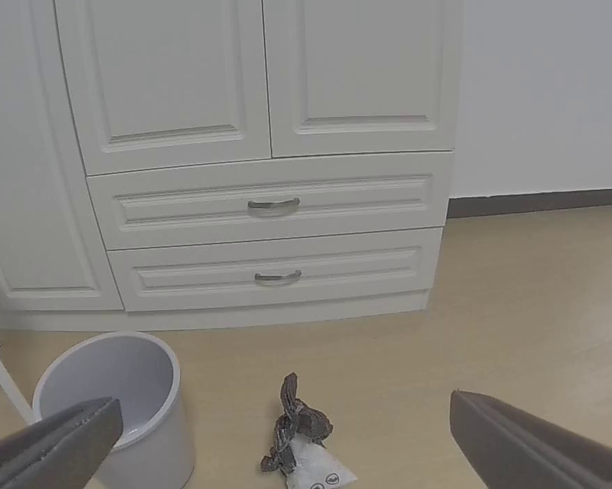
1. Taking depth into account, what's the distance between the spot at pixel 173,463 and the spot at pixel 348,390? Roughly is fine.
39 cm
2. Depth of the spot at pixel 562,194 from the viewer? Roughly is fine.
148 cm
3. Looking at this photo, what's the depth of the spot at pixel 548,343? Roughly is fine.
82 cm
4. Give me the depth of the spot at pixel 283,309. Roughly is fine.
90 cm
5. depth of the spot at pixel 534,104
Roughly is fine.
124 cm
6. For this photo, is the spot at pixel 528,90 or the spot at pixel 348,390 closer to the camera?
the spot at pixel 348,390
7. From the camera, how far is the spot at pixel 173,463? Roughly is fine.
49 cm
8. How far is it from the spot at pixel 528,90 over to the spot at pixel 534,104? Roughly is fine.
7 cm
